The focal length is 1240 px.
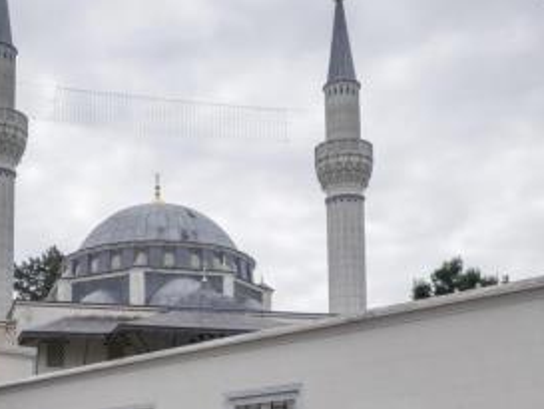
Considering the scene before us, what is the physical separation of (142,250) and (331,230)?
17.1 meters

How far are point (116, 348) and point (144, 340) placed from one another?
8.77 feet

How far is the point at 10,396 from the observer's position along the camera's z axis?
58.7ft

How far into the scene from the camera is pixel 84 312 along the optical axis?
181ft

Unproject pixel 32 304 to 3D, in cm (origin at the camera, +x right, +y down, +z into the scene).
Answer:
(-1037, 432, 5396)

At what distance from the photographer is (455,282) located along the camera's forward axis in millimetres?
40173

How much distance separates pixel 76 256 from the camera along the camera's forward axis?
6581cm

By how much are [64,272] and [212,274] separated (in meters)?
8.12

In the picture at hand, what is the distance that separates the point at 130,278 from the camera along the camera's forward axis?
62600mm

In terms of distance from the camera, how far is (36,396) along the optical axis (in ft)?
56.7

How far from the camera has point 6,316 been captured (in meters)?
43.6

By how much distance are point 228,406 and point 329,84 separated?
3879cm

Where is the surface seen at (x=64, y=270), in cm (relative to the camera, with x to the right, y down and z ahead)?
(-1107, 352, 6649)

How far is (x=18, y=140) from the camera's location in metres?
44.6

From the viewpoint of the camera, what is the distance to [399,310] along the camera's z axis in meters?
11.7

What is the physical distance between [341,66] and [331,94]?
1219 millimetres

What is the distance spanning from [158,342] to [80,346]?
13.9ft

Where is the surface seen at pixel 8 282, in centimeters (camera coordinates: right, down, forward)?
(-928, 275, 4395)
